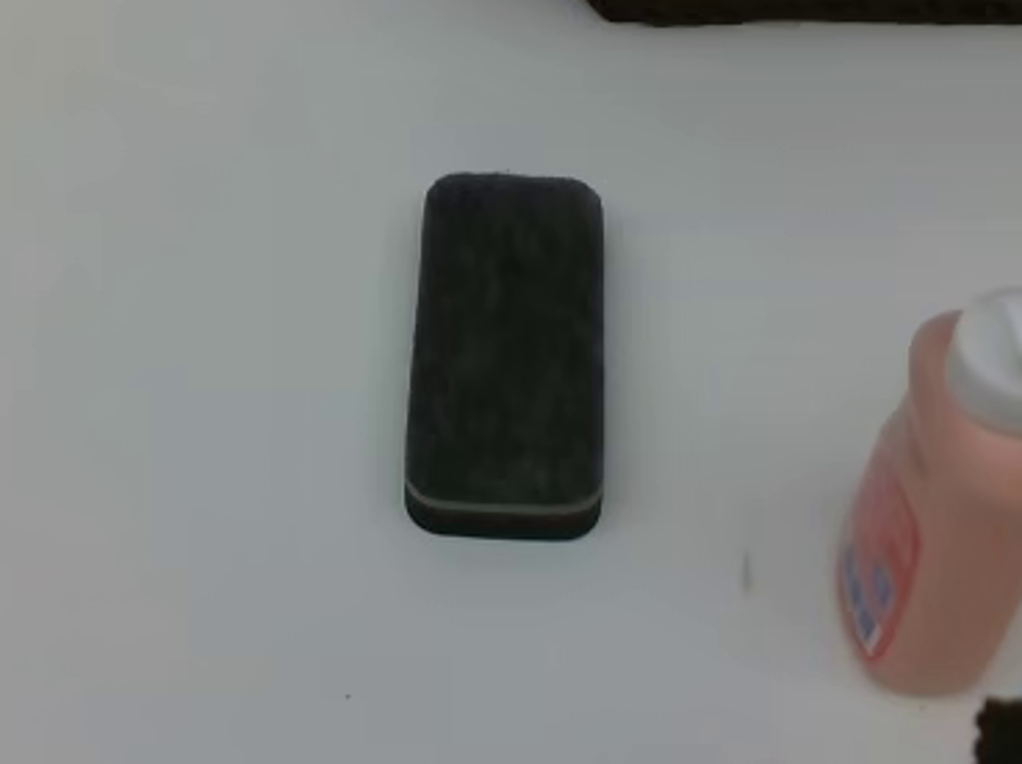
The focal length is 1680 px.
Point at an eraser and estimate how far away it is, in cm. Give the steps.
Pixel: (511, 355)
Endpoints: (413, 354), (601, 359)
Apparent span = sqrt((601 - 413)**2 + (359 - 354)**2) = 188 px
Actual span ~ 4.9 cm
Depth = focal length * actual span / apparent span = 1680 * 4.9 / 188 = 43.8 cm
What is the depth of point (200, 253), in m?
0.488
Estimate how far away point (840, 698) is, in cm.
39.7
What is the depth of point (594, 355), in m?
0.439
